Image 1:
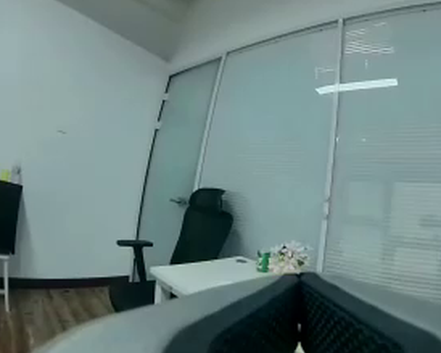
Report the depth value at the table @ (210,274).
~4 feet
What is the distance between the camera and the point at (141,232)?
~9 feet
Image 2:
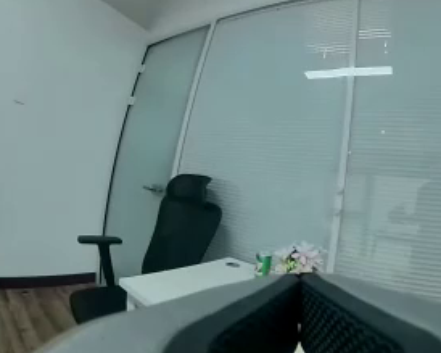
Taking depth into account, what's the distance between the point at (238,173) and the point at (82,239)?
~3 feet
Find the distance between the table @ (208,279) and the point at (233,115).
~3 feet
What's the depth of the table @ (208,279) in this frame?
~3 feet
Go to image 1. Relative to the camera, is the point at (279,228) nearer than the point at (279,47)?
yes
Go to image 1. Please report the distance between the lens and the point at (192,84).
~8 feet
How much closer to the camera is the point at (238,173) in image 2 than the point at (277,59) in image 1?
1 foot
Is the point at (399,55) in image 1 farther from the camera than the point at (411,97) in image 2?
yes
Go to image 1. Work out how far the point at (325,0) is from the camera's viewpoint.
~5 feet
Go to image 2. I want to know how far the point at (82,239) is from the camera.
~4 feet
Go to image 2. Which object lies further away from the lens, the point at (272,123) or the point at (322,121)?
the point at (272,123)
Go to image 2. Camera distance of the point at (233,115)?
~5 feet
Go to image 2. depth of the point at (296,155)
~4 feet
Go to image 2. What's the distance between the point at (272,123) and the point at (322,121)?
~1 foot
